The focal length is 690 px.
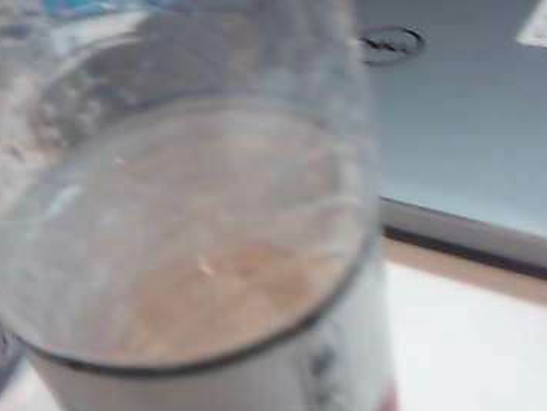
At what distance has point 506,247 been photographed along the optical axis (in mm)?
252

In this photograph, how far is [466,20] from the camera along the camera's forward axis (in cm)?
36.7

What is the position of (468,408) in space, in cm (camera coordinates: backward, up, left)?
(-21.9, -6.4, -6.1)

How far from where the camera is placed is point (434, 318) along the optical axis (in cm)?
24.8

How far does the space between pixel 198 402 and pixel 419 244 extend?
0.192 metres

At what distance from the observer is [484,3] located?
14.87 inches

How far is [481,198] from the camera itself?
0.260 meters

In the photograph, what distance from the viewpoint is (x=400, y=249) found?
27.7cm

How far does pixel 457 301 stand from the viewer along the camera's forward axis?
25.2 cm

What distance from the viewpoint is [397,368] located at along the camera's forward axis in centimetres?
23.6

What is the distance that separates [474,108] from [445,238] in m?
0.073

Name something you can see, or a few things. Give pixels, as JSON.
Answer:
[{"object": "bottle", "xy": [164, 213]}]

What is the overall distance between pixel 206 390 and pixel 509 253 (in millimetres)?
183

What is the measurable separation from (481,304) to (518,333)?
0.68 inches

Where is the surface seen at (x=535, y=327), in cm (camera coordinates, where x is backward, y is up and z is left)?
(-23.8, -4.2, -9.0)
